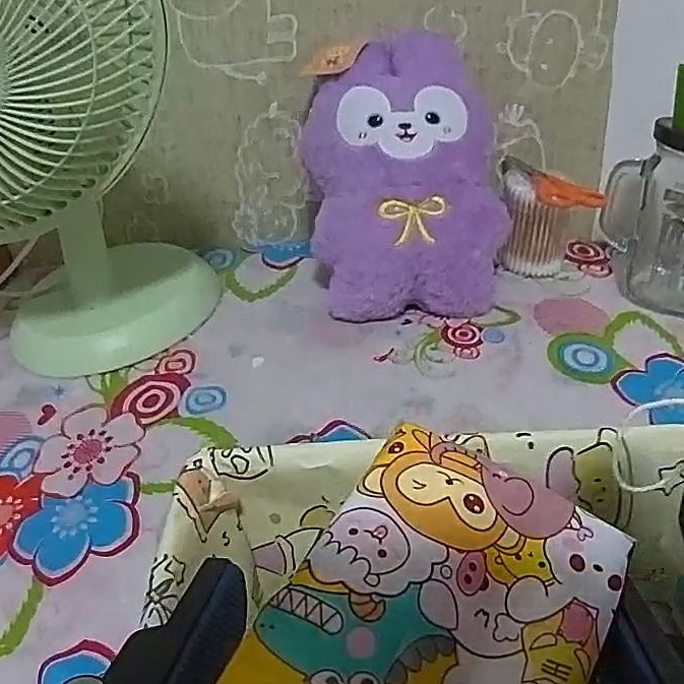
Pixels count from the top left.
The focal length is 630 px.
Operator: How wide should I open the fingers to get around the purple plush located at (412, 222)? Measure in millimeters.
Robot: 123 mm
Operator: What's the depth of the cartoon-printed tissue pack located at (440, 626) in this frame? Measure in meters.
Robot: 0.087 m
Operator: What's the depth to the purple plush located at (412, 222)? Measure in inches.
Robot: 15.6 in
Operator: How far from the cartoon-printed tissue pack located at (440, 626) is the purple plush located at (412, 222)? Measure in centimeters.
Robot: 34.6 cm
